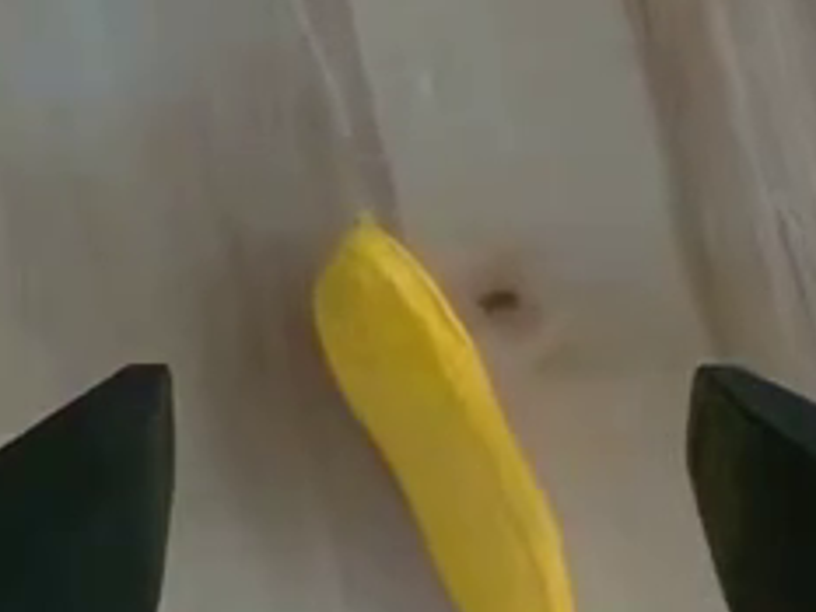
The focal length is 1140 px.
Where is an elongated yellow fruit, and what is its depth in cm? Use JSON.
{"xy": [453, 477], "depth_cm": 12.3}
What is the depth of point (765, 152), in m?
0.135
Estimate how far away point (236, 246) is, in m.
0.131
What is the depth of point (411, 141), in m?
0.132
